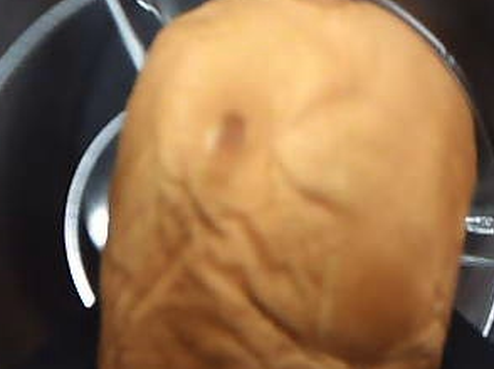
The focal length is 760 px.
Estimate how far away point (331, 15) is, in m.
0.10
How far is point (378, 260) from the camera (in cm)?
8.5
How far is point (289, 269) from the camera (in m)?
0.08
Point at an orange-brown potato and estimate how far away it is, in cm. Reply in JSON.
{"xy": [284, 242], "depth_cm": 8.5}
